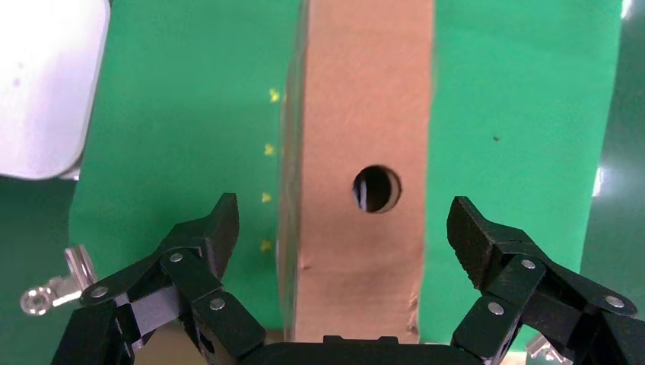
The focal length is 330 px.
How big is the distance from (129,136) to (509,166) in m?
0.44

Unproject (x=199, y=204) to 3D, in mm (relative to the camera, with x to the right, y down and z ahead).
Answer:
(-140, 21, 371)

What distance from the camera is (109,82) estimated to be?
362 mm

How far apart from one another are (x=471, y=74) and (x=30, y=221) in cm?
53.3

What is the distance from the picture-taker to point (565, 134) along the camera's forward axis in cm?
40.5

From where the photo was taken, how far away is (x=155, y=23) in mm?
367

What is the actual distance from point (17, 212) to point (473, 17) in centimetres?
56.8

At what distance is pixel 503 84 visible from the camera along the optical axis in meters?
0.40

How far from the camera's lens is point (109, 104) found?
36.3 cm

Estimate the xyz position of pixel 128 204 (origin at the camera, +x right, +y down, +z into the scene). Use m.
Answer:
(-0.217, 0.020, 0.365)

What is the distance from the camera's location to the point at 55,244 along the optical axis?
0.37 metres

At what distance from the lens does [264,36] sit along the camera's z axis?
0.38 metres

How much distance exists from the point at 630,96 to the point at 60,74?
0.67 m

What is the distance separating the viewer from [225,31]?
373 millimetres
